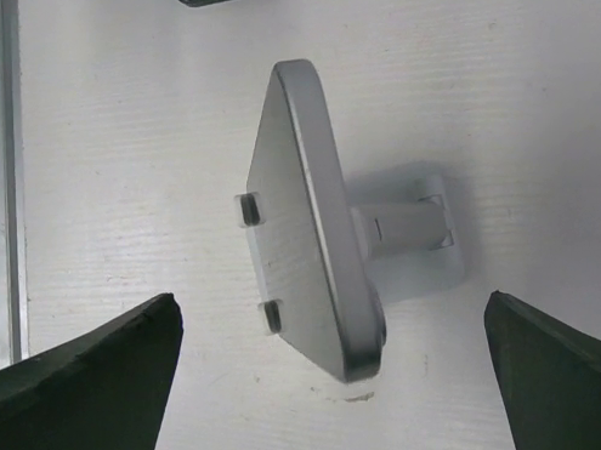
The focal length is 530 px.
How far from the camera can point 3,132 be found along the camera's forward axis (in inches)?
14.95

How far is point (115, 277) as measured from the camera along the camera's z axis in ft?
1.116

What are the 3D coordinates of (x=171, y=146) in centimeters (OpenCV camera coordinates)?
(-7.7, -4.7, 32.4)

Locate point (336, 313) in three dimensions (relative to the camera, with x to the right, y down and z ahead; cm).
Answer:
(0.7, 1.7, 9.9)

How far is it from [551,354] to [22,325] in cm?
36.7

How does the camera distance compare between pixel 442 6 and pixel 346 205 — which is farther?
pixel 442 6

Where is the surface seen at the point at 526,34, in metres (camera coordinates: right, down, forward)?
(0.109, -0.092, 0.247)

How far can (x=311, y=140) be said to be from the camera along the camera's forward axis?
4.14 inches

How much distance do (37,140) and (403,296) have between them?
0.878ft

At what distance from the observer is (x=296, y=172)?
10.7cm

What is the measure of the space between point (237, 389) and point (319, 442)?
57 millimetres

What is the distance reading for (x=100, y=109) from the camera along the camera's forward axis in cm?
34.6

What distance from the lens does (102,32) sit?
0.346 m

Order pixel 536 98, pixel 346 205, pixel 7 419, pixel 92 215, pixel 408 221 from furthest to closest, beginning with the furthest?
pixel 92 215, pixel 536 98, pixel 408 221, pixel 346 205, pixel 7 419

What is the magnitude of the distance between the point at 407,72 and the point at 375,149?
0.043 meters

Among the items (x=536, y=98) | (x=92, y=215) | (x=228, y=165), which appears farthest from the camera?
(x=92, y=215)

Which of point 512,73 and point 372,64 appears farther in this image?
point 372,64

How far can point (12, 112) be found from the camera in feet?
1.233

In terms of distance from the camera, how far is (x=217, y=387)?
312mm

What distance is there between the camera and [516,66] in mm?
249

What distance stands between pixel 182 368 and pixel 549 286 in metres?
0.214

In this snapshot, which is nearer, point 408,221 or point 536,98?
point 408,221
